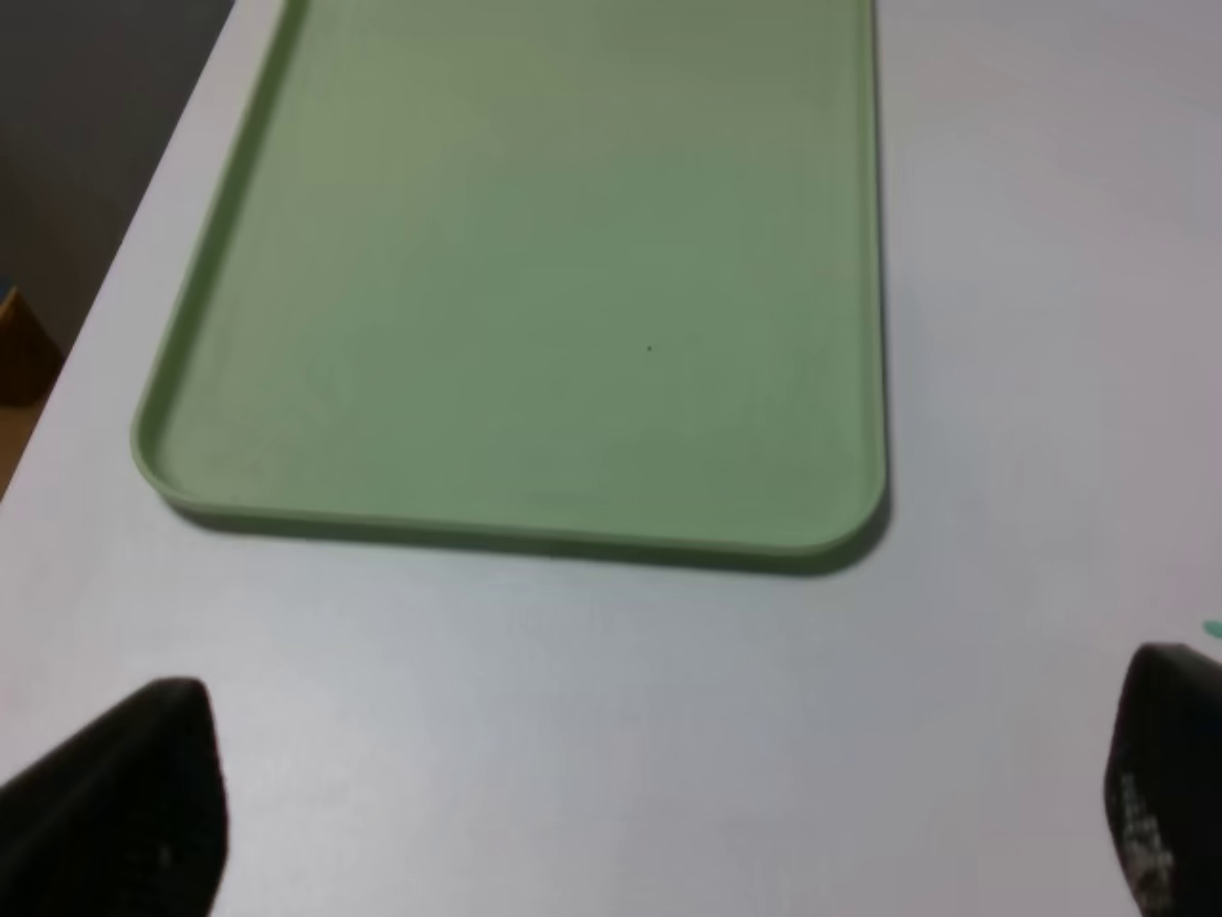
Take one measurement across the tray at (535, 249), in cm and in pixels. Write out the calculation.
Physical span ≈ 26.8 cm
Opposite edges: (186, 282), (881, 282)
Span in pixels = 881 - 186 = 695 px
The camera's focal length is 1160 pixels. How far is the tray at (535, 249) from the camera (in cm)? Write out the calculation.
Depth = focal length * physical span / span in pixels = 1160 * 26.8 / 695 = 44.7 cm
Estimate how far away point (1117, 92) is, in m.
0.516
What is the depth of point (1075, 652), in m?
0.374
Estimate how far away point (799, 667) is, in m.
0.372
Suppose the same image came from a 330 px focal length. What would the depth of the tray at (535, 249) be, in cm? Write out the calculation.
Depth = focal length * physical span / span in pixels = 330 * 26.8 / 695 = 12.7 cm
